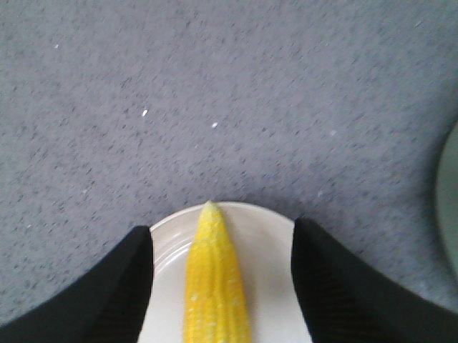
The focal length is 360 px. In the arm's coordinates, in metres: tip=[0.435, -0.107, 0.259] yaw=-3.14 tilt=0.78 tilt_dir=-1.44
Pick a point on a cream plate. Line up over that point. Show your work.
Cream plate: pixel (268, 257)
Where the gripper would land: (243, 277)
Gap right in the image ≈ 0.019 m
Gap up in the image ≈ 0.016 m
Image right, in the arm's axes = (cos(yaw), sin(yaw)) = (cos(-3.14), sin(-3.14)) = (-1.000, -0.002)
Image up, in the arm's axes = (-sin(yaw), cos(yaw)) = (0.002, -1.000)
Move = gap right · image right + gap up · image up = 0.019 · (-1.000, -0.002) + 0.016 · (0.002, -1.000) = (-0.019, -0.016) m
New position = tip + move = (0.435, -0.107) + (-0.019, -0.016) = (0.416, -0.123) m
Length of the move = √((-0.019)² + (-0.016)²) = 0.025 m
Lined up already (within 0.02 m)? 0.025 ≥ 0.02, so no
